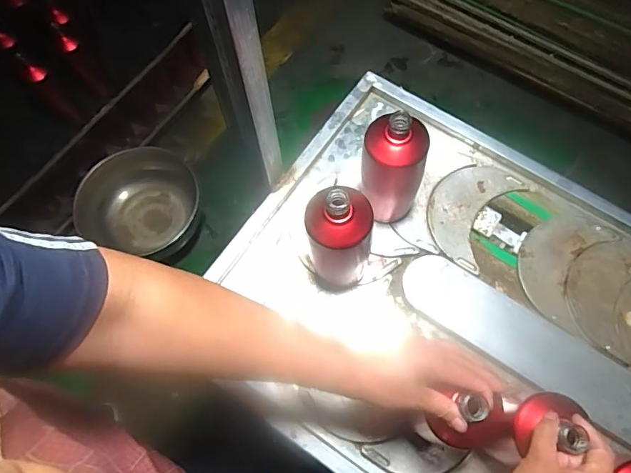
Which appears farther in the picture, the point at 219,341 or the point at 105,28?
the point at 105,28

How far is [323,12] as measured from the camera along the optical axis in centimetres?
180.6

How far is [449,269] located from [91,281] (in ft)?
1.61

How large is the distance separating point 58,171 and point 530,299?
1305mm

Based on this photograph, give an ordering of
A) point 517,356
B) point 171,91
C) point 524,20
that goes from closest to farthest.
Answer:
point 517,356 → point 524,20 → point 171,91

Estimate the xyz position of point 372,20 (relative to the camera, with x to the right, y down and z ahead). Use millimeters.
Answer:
(224, -842, 1807)

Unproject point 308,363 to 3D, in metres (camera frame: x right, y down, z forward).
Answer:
(-0.006, 0.108, 0.397)

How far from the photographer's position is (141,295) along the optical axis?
0.36 meters

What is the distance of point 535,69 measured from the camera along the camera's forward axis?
1.47m

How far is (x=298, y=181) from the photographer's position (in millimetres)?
741

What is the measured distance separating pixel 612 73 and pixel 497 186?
37.28 inches

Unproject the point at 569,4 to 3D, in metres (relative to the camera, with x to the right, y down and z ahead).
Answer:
(0.727, -0.662, 1.296)

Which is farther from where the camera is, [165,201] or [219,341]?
[165,201]

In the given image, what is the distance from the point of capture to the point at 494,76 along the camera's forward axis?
5.175 ft

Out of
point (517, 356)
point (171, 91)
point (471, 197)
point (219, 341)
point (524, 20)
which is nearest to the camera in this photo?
point (219, 341)

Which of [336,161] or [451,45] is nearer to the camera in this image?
[336,161]

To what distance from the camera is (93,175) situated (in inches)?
53.75

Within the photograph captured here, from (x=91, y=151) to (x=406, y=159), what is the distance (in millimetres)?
1194

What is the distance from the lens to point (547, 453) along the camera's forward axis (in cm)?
39.0

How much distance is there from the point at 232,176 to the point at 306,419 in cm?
103.6

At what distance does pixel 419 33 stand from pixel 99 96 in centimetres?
110.0

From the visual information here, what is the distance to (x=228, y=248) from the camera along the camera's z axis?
0.69 m

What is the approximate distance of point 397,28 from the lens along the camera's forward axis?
1.80 metres
